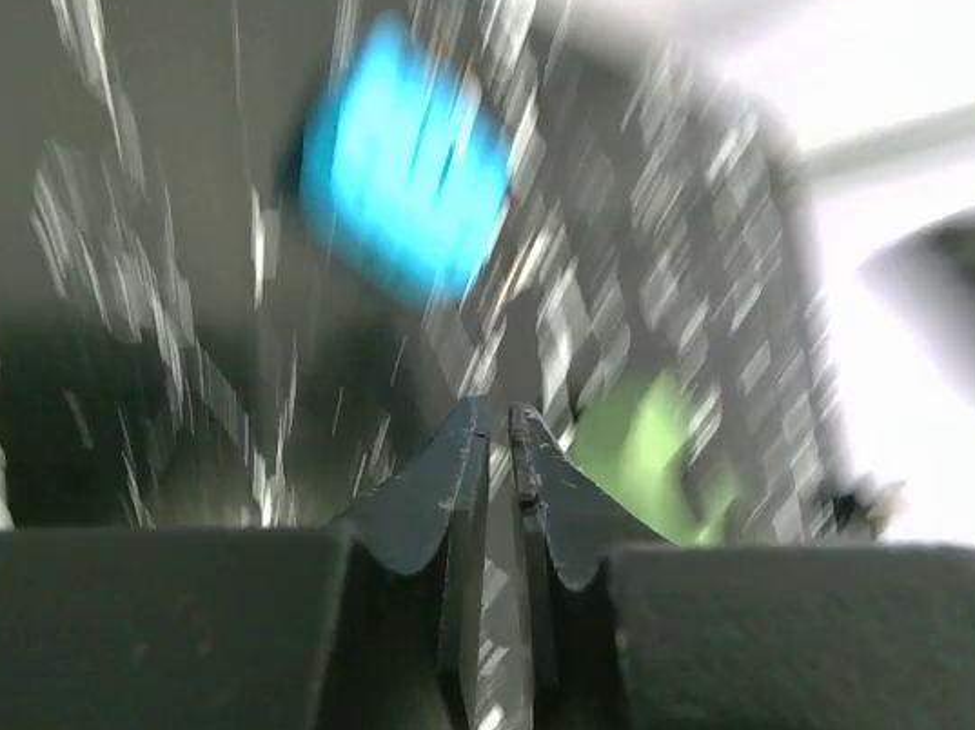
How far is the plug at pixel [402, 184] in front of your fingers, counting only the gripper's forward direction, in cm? 9.0 cm.
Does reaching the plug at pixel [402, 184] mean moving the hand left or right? Left.
